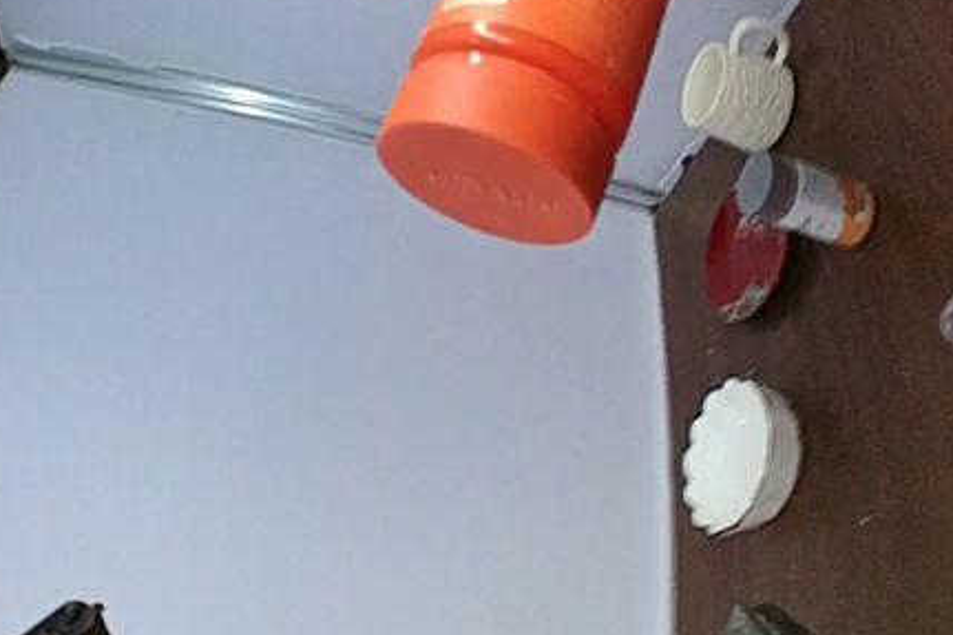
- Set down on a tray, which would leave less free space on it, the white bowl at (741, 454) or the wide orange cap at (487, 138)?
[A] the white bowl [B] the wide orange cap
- A
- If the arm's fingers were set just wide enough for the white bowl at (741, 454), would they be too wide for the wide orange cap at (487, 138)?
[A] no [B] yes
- B
